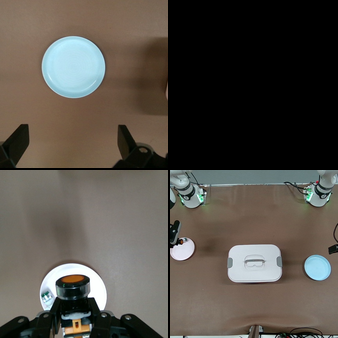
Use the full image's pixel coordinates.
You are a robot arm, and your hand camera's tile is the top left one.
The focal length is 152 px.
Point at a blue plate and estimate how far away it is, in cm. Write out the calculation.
Location: (73, 67)
Edge pixels: (41, 67), (105, 67)
Apparent size = 105 − 41 = 64 px
Physical size ≈ 18.8 cm
Distance = focal length × physical size ÷ apparent size = 152 × 18.8 ÷ 64 = 44.6 cm
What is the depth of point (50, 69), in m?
0.456
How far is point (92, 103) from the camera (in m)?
0.497
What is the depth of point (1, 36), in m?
0.433
